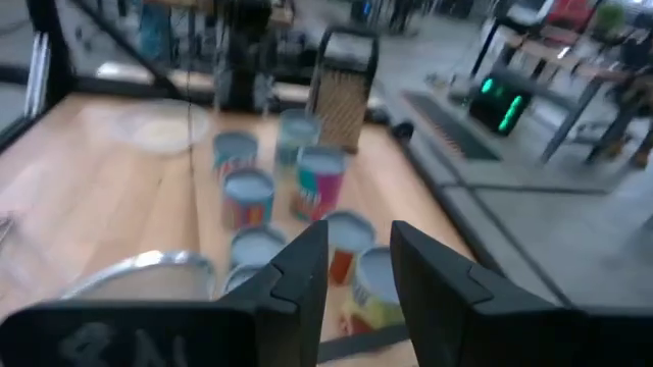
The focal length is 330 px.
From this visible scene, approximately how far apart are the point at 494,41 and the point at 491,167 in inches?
79.11

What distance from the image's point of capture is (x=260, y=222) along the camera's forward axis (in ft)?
1.363

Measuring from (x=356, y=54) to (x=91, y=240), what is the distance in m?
0.513

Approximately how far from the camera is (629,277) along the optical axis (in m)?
2.095

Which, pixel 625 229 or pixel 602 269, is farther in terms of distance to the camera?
pixel 625 229

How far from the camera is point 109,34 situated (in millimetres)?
662

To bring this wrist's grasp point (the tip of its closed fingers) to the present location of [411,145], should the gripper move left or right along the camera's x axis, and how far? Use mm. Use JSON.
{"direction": "right", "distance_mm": 188}

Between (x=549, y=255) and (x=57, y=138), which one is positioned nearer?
(x=57, y=138)

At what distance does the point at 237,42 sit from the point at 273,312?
593 mm

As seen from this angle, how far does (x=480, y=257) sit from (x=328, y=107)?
0.377 metres

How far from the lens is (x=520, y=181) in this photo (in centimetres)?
290.8

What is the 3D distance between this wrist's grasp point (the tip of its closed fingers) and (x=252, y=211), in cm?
30.7

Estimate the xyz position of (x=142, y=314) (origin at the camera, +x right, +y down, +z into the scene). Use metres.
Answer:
(-0.019, 0.014, 0.034)

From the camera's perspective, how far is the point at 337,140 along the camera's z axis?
27.40 inches

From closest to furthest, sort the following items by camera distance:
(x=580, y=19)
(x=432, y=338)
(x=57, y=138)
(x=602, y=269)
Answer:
(x=432, y=338) → (x=57, y=138) → (x=602, y=269) → (x=580, y=19)

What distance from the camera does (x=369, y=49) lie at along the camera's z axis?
641 mm

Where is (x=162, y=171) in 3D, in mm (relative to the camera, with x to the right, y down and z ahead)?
(-266, -20, 542)

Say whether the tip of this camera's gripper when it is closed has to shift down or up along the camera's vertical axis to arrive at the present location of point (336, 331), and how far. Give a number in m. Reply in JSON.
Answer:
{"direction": "down", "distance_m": 0.132}

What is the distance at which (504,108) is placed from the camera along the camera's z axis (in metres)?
3.554

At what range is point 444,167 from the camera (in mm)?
2841

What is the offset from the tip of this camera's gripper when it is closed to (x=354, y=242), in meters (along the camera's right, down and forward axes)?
(0.022, 0.046, 0.259)

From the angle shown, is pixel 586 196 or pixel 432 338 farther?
pixel 586 196

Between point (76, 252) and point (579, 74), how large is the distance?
12.578 feet

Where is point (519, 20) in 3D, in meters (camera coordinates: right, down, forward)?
(2.108, -1.770, 3.567)

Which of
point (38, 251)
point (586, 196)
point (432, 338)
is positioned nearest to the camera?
point (432, 338)

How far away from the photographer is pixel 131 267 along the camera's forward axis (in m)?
0.351

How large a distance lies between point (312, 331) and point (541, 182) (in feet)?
11.429
